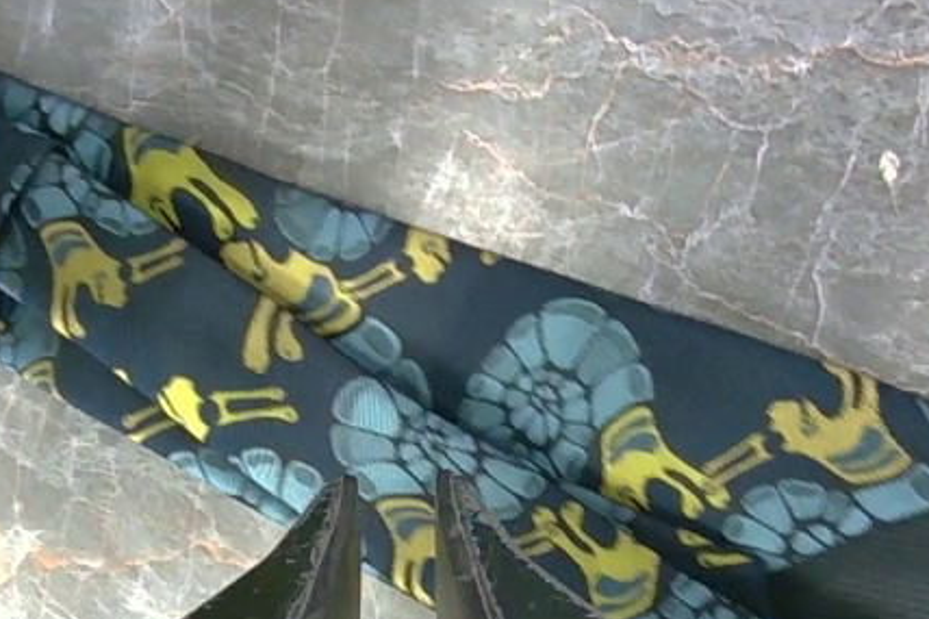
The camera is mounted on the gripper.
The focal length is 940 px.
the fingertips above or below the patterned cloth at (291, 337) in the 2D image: below
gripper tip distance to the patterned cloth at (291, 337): 53 millimetres
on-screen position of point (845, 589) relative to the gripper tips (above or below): below
